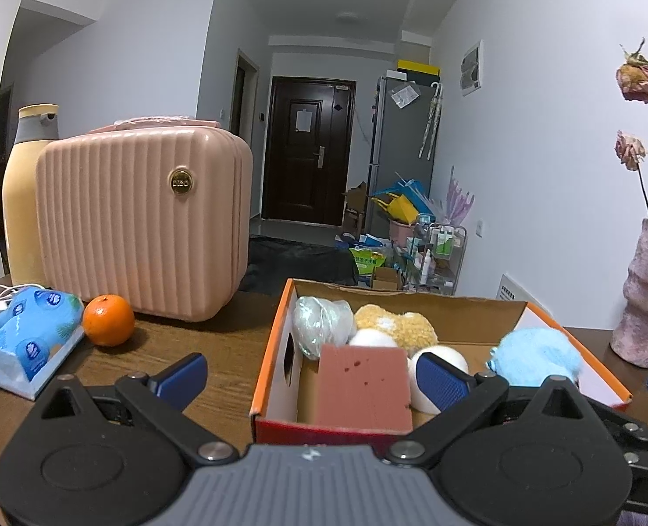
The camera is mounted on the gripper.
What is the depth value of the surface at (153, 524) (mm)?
Roughly 33 mm from the viewpoint.
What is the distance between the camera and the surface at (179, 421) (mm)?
About 67 mm.
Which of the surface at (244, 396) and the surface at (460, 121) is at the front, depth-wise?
The surface at (244, 396) is closer.
